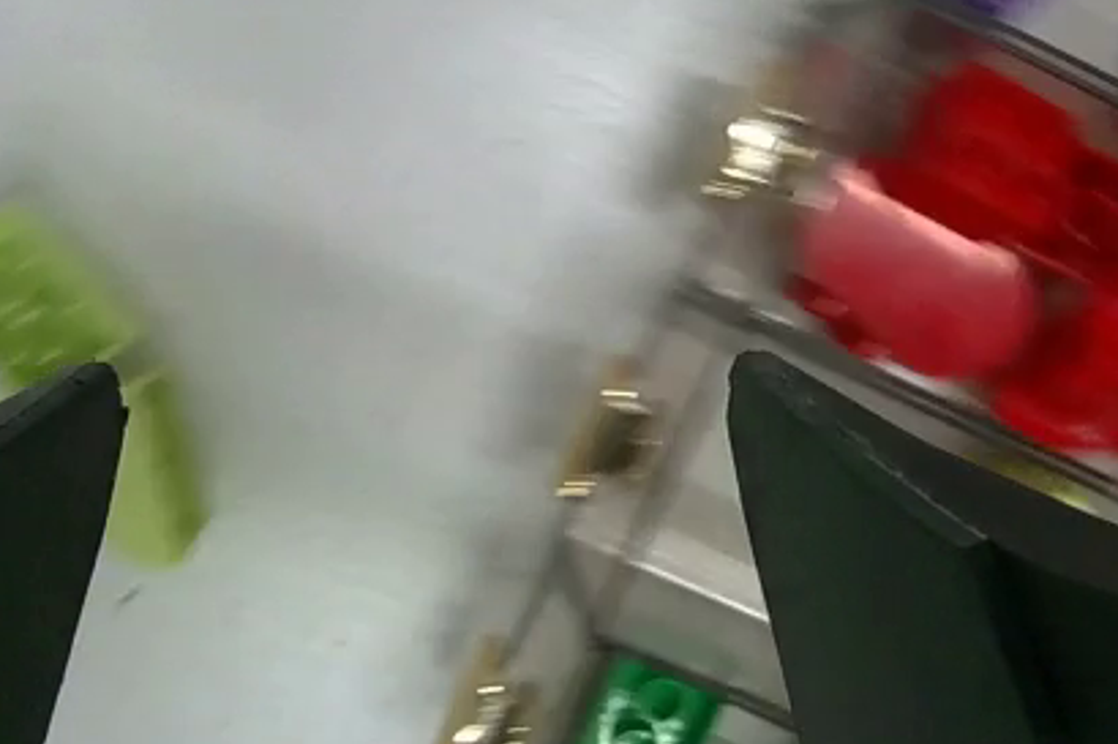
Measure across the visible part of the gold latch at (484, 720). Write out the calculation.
Actual size ≈ 2.1 cm
Endpoints: (452, 708), (531, 738)
Apparent size = √((531 − 452)² + (738 − 708)²) = 85 px
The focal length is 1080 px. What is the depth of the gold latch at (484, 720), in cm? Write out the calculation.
Distance from the camera = focal length × actual size / apparent size = 1080 × 2.1 / 85 = 26.7 cm
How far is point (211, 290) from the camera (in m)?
0.291
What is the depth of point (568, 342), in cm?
29.5
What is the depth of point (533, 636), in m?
0.301
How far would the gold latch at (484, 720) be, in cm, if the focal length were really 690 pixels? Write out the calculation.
Distance from the camera = focal length × actual size / apparent size = 690 × 2.1 / 85 = 17.0 cm
